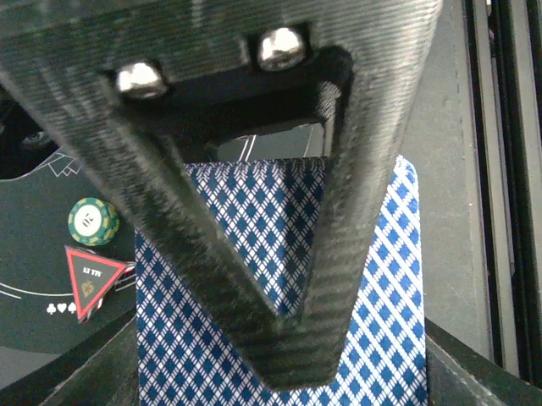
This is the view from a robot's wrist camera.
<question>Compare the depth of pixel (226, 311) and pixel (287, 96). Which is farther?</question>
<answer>pixel (287, 96)</answer>
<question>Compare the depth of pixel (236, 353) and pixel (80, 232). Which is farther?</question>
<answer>pixel (80, 232)</answer>
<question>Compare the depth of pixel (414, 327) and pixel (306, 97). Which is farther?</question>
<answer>pixel (306, 97)</answer>
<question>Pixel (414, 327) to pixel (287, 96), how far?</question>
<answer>6.4 cm</answer>
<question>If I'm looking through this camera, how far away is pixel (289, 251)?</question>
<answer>7.3 cm</answer>
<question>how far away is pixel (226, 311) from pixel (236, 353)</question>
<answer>1.0 cm</answer>
